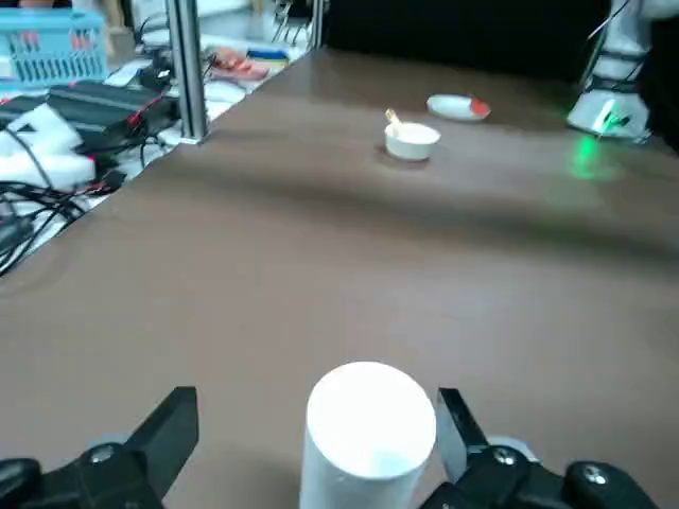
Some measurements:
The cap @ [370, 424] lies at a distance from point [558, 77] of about 199.1 cm.
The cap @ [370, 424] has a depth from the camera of 17.8 cm.
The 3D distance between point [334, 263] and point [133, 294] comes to 25.2 cm.
